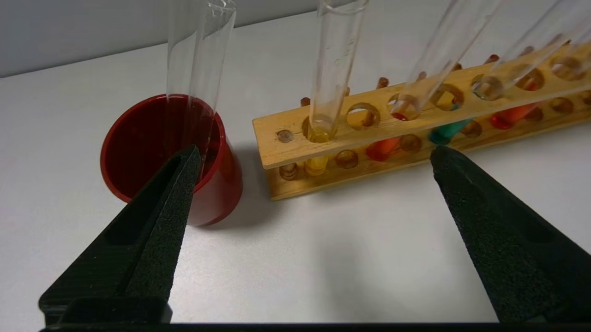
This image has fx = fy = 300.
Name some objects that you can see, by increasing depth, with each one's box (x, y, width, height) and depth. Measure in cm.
- wooden test tube rack: [253, 52, 338, 149]; 18.9 cm
- red cup: [100, 95, 142, 130]; 21.2 cm
- clear test tube: [429, 54, 70, 91]; 24.8 cm

